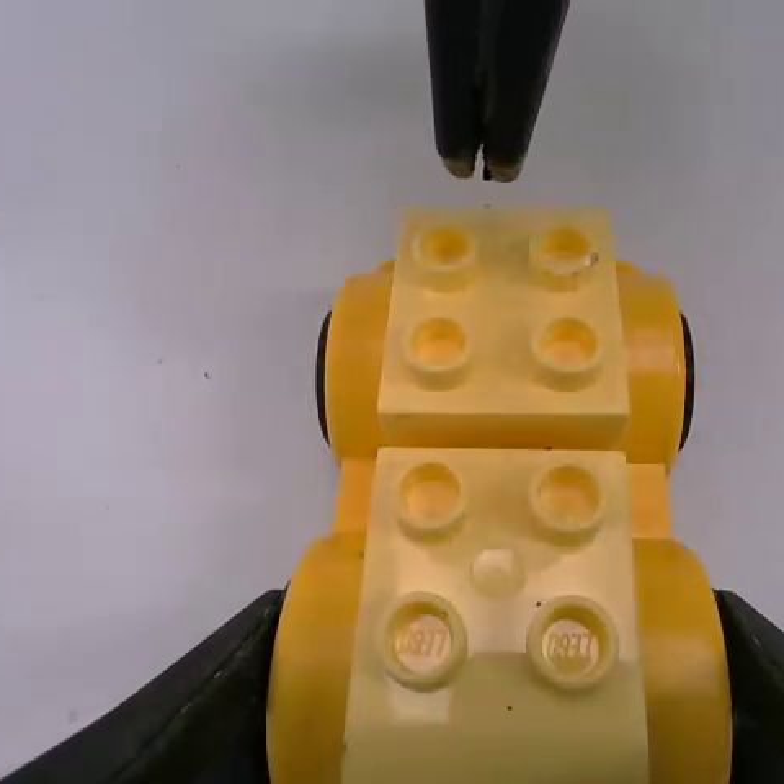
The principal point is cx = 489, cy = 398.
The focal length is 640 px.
[request] Where does the dark wheel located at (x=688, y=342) lie, in metres, relative to the point between the gripper's closed fingertips? Use camera axes x right, y up, z forward.
[reply] (0.034, 0.044, 0.014)
